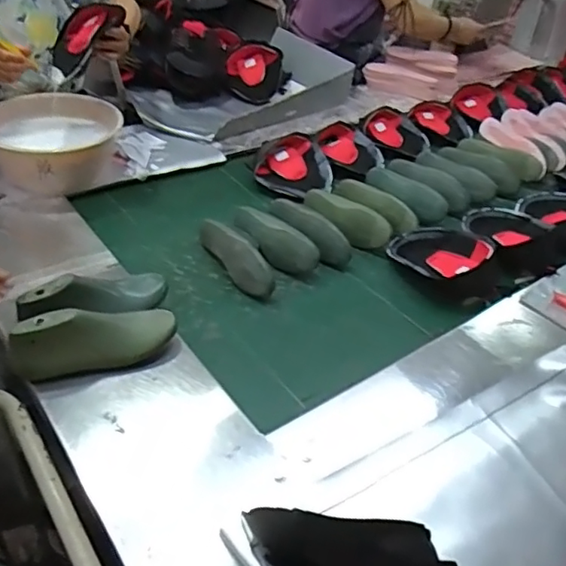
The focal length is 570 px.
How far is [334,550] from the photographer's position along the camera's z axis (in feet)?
1.86

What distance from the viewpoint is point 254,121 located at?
162.4 cm

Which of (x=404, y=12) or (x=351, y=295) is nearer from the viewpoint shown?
(x=351, y=295)

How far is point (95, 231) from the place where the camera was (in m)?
1.23

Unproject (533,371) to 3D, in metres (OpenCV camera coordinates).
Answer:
(0.427, 0.151, 0.977)

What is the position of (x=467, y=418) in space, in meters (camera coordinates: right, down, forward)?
(0.291, 0.215, 0.905)

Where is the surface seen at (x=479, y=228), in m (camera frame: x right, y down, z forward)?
(0.470, -0.131, 1.374)

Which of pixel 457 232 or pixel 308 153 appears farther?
pixel 308 153

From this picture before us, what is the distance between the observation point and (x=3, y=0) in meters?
1.30

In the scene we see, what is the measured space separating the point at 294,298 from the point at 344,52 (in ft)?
3.97

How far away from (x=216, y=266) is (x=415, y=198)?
21.05 inches

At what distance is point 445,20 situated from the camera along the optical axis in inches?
75.77

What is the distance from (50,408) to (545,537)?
0.70 meters

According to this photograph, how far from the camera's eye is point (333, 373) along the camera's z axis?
98.4 cm

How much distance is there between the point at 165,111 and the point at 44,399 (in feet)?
3.51

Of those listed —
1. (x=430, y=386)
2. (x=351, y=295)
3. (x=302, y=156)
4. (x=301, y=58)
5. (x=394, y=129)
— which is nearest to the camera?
(x=430, y=386)

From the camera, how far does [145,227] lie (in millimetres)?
1283

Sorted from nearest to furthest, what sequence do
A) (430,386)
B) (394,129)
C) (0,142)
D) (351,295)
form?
(430,386), (351,295), (0,142), (394,129)

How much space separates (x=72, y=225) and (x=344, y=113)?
0.94m

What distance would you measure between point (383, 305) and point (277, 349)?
253 millimetres

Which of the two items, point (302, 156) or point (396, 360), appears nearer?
point (396, 360)

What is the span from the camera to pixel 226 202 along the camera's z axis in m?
1.40

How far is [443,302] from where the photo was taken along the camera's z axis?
114.5 cm
